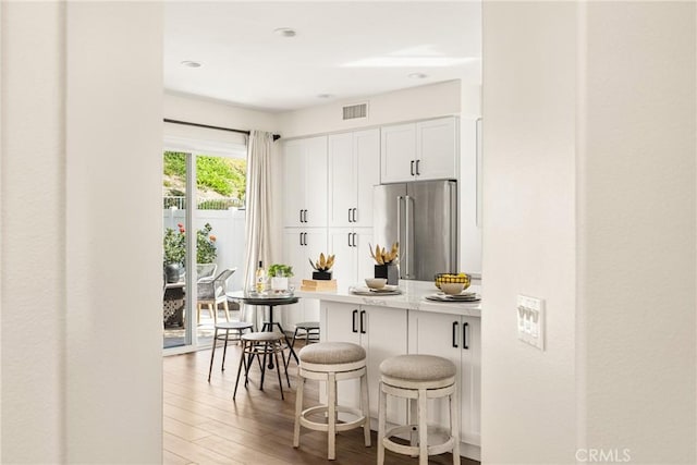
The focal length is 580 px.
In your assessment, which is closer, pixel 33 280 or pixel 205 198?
pixel 33 280

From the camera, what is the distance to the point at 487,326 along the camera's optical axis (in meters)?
1.80

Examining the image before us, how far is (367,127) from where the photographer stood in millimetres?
6363

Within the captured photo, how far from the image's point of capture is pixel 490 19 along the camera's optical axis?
172 centimetres

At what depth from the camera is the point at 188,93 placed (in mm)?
6121

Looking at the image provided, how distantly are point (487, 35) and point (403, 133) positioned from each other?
429 cm

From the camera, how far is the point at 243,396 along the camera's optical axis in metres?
4.54

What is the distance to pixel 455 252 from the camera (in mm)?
5645

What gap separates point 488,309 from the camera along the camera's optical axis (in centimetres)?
179

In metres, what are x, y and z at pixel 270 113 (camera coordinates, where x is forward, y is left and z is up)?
(7.20, 0.97, 1.48)

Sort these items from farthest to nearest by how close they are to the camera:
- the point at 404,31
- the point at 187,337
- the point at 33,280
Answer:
1. the point at 187,337
2. the point at 404,31
3. the point at 33,280

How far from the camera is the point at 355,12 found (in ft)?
12.7

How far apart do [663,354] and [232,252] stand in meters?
6.07

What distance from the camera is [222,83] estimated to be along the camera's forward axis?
5715mm

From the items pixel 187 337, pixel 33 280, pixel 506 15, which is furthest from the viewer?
pixel 187 337

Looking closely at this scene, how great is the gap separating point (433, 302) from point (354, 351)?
21.2 inches

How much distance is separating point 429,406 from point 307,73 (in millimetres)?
3309

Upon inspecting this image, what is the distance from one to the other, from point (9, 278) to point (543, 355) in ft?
3.84

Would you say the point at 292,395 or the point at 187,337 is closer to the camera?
the point at 292,395

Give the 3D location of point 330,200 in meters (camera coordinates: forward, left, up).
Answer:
(6.73, 0.21, 0.37)

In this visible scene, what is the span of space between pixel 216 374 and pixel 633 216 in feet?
15.4

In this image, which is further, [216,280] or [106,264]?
[216,280]

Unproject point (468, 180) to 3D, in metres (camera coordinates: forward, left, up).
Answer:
(5.76, -1.20, 0.52)
